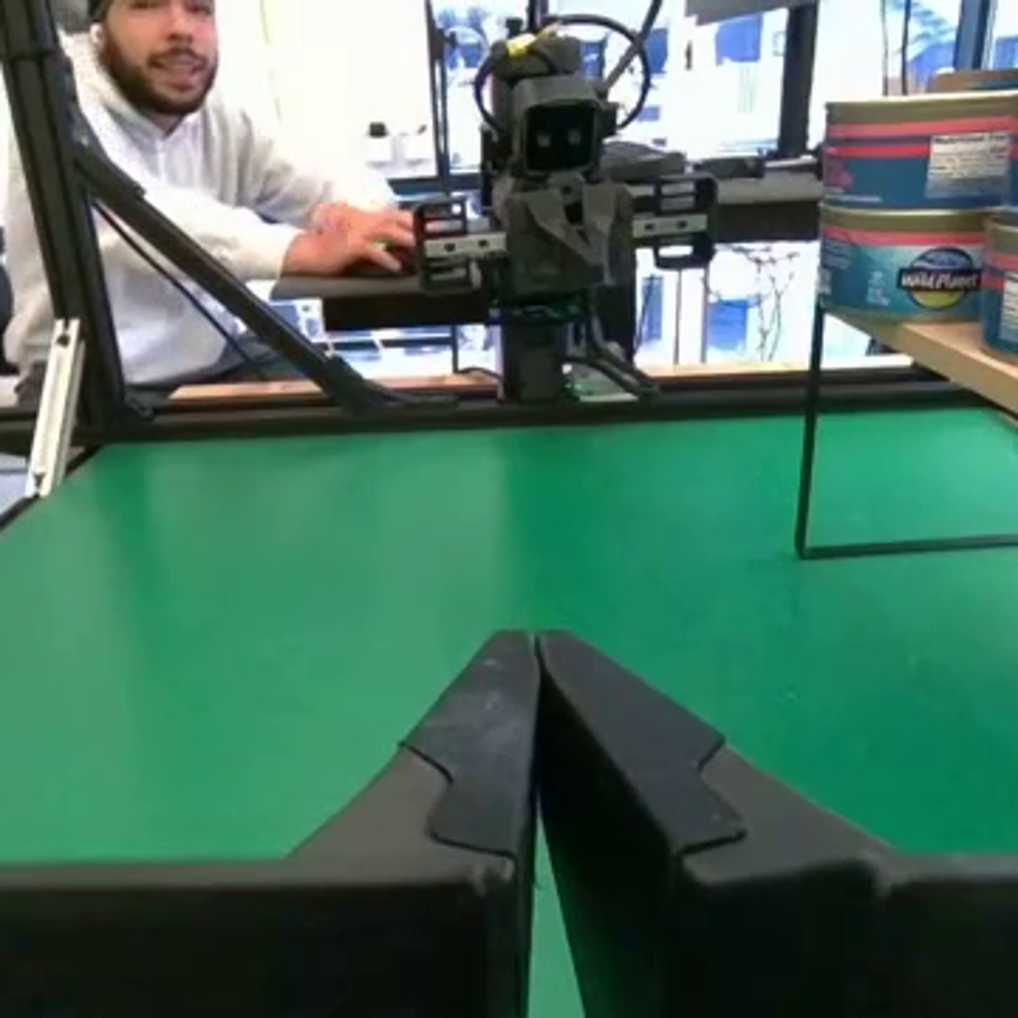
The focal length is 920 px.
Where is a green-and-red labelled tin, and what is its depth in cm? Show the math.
Location: (920, 145)
Endpoints: (919, 97), (919, 207)
Span in pixels = 207 − 97 = 110 px
Actual span ≈ 4.1 cm
Depth = focal length × actual span / span in pixels = 920 × 4.1 / 110 = 34.3 cm
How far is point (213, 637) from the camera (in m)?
0.485
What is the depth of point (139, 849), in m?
0.349
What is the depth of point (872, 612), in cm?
46.8
